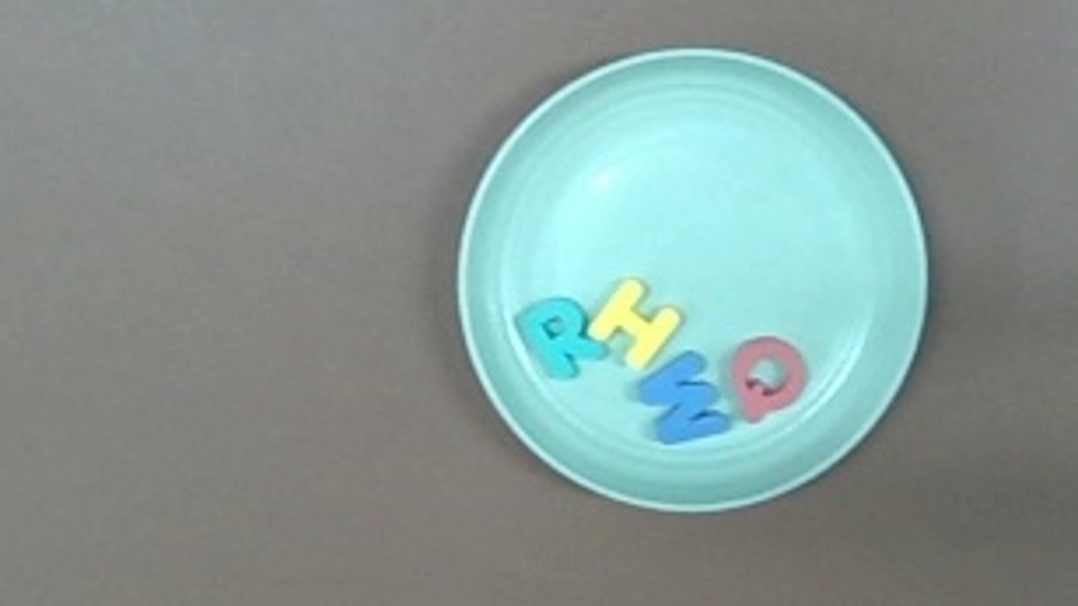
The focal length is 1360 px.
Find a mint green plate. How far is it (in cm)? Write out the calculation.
Position in the image: (712, 176)
Opposite edges: (460, 280), (925, 280)
Span in pixels = 925 - 460 = 465 px
Real span ≈ 20.0 cm
Distance = focal length × real span / span in pixels = 1360 × 20.0 / 465 = 58.5 cm
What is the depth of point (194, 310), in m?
0.615
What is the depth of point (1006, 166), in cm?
59.8
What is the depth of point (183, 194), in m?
0.608
